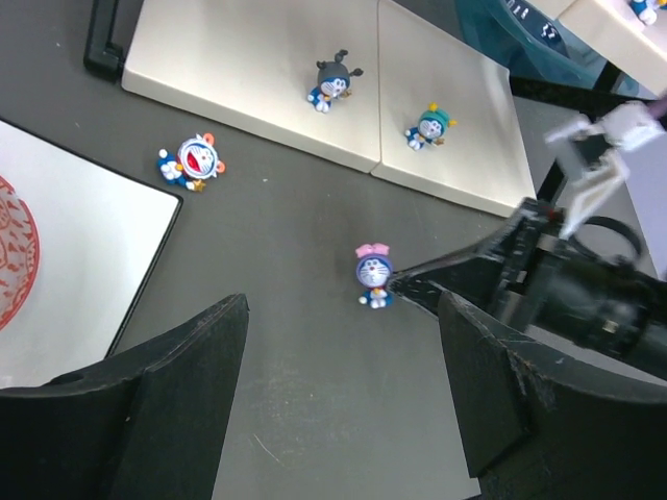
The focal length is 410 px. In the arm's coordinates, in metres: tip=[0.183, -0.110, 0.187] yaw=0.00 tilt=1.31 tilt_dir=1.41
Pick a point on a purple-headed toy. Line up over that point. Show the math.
Purple-headed toy: at (373, 268)
Going straight down, the gripper lands at: (217, 360)
Offset right in the image ≈ 0.100 m
Offset up in the image ≈ 0.071 m
Image right, in the arm's axes = (cos(yaw), sin(yaw)) = (cos(0.00), sin(0.00)) = (1.000, 0.000)
Image up, in the arm's axes = (-sin(yaw), cos(yaw)) = (0.000, 1.000)
Move = offset right * image right + offset up * image up = 0.100 * (1.000, 0.000) + 0.071 * (0.000, 1.000) = (0.100, 0.071) m
Target = tip + move = (0.183, -0.110) + (0.100, 0.071) = (0.283, -0.039) m
Length of the move = sqrt(0.100^2 + 0.071^2) = 0.123 m
Lined up before moving (within 0.02 m)? 0.123 >= 0.02, so no
